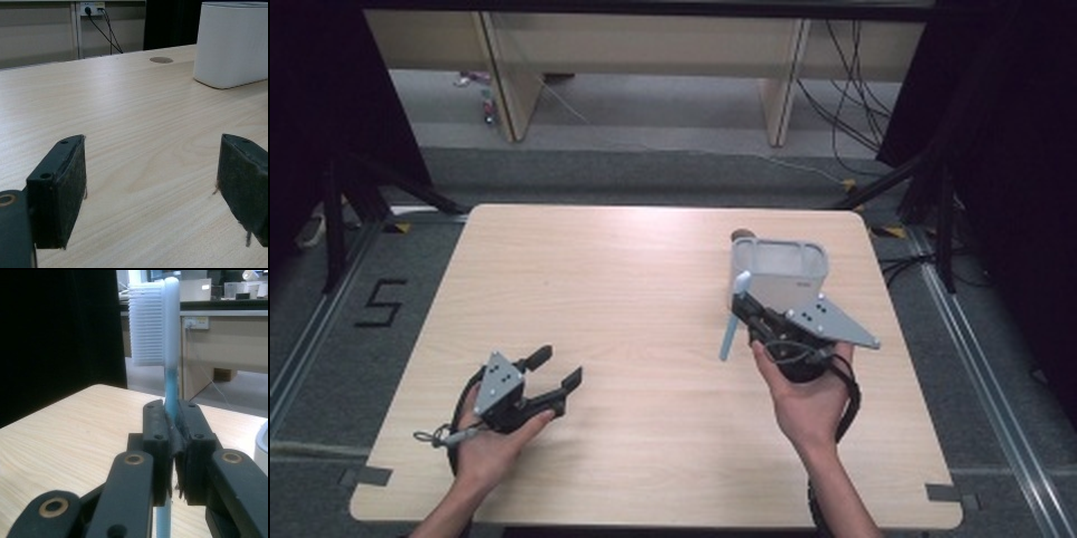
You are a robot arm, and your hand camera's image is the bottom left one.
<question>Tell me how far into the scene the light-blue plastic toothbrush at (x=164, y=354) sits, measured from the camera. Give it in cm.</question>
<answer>9.2 cm</answer>
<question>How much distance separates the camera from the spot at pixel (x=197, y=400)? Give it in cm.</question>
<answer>199.4 cm</answer>
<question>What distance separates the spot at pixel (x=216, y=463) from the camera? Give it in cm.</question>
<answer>6.9 cm</answer>
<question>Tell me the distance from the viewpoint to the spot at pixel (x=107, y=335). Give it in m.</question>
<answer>1.503 m</answer>
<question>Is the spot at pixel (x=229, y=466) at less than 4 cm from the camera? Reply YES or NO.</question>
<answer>NO</answer>
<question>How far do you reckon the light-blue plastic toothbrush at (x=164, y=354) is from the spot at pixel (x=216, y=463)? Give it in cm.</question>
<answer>4.5 cm</answer>
